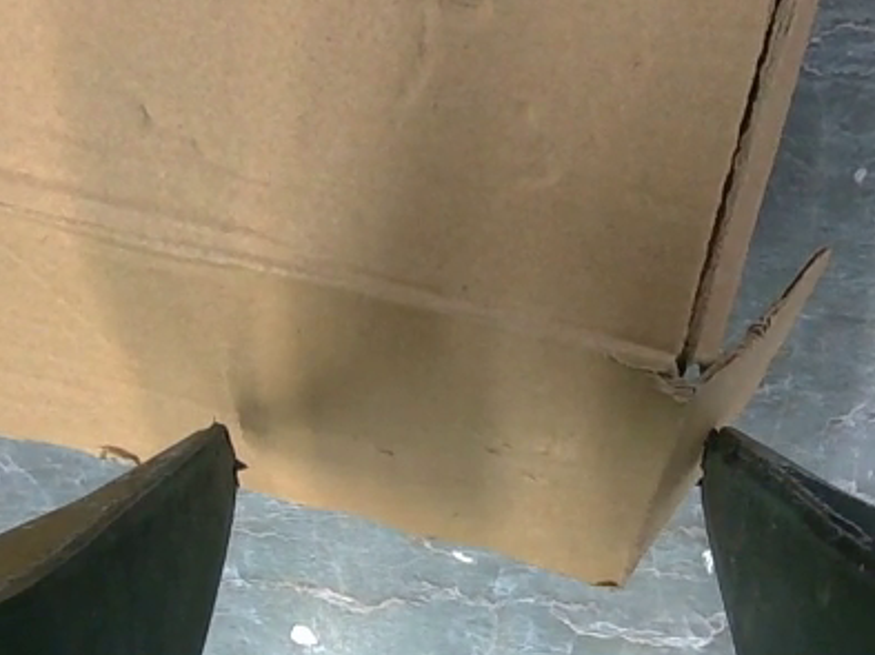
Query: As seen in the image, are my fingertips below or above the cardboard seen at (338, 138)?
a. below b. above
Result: a
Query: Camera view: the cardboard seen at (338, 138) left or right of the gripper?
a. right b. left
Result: b
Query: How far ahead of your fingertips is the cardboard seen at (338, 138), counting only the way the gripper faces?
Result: 0.6 inches
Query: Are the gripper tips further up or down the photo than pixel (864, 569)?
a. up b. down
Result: a
